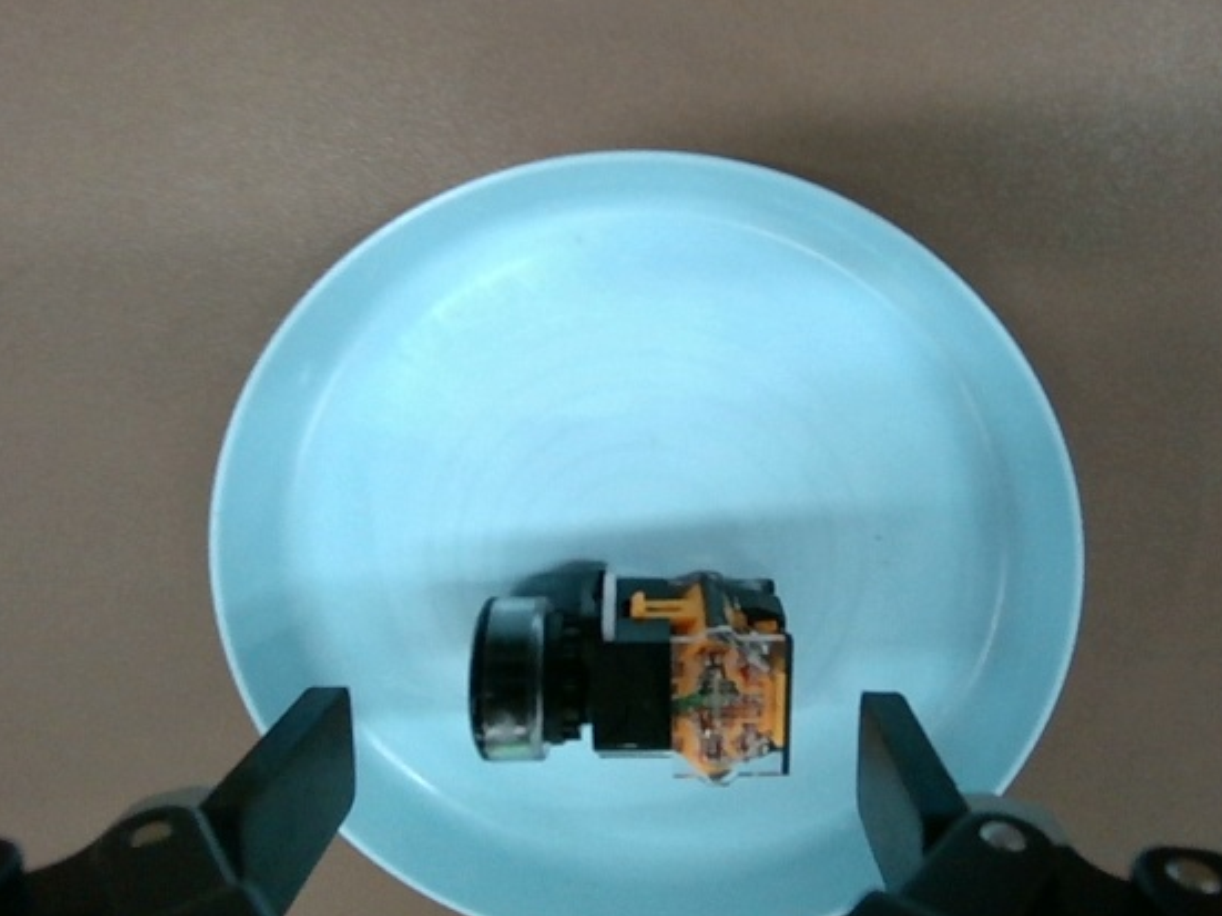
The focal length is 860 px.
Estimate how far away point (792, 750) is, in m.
0.210
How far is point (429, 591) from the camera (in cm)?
20.3
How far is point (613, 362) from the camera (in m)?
0.187
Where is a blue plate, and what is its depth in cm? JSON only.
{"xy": [668, 364], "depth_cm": 18.7}
